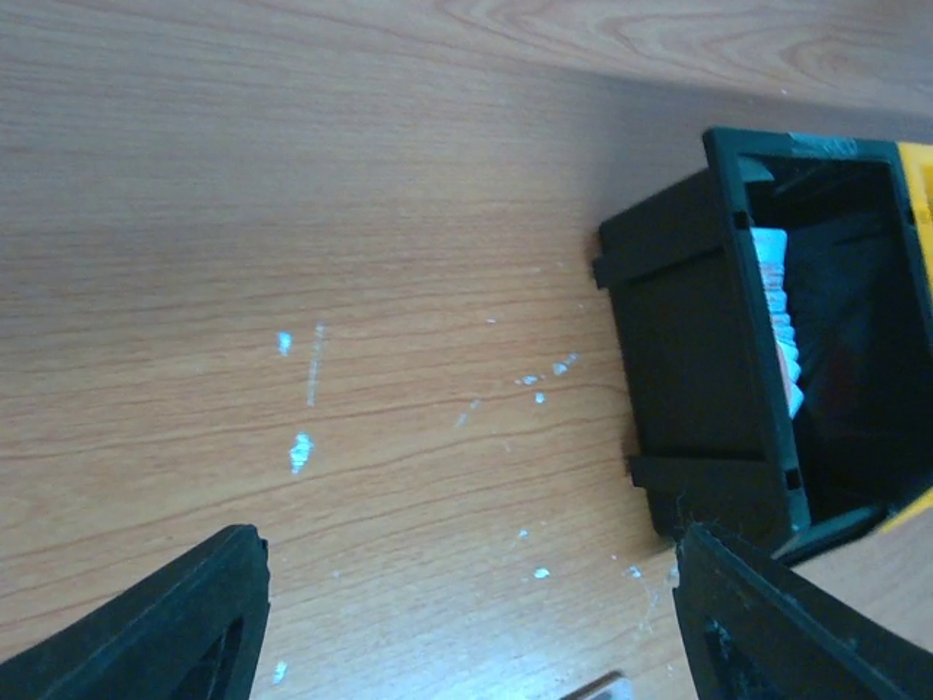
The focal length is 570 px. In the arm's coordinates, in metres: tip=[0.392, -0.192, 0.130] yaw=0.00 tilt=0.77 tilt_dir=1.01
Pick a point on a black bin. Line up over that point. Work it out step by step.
Black bin: pixel (876, 448)
Where the gripper would land: (317, 510)
Offset right in the picture ≈ 0.250 m
Offset up in the picture ≈ 0.023 m
Picture right, in the arm's axes = (cos(yaw), sin(yaw)) = (cos(0.00), sin(0.00)) = (1.000, 0.000)
Picture up, in the arm's axes = (-sin(yaw), cos(yaw)) = (0.000, 1.000)
Move = offset right · picture right + offset up · picture up = 0.250 · (1.000, 0.000) + 0.023 · (0.000, 1.000) = (0.250, 0.023) m
Target = tip + move = (0.392, -0.192) + (0.250, 0.023) = (0.642, -0.169) m
Distance to move = √(0.250² + 0.023²) = 0.251 m
Already lined up (within 0.02 m)? 0.251 ≥ 0.02, so no
